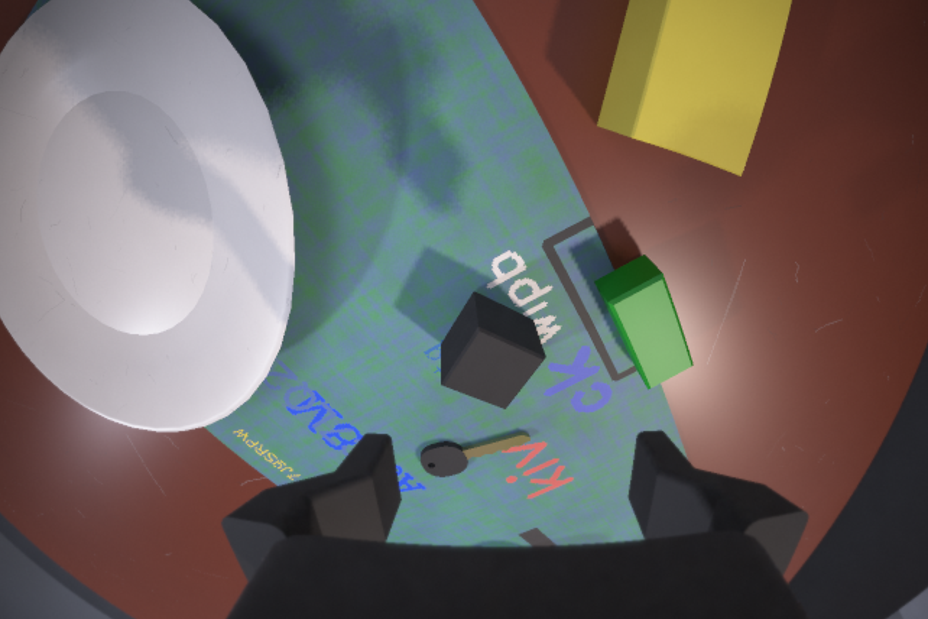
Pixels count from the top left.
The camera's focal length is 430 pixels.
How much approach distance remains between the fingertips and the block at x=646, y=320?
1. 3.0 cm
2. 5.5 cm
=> 2
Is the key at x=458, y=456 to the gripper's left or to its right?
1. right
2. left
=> 2
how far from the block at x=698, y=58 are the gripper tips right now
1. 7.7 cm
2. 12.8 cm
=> 2
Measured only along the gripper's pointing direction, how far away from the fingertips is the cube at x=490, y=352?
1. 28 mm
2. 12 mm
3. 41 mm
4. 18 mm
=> 3
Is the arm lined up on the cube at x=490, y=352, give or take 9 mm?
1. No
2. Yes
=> 1
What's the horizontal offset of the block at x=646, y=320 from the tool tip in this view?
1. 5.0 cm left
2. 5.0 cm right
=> 2
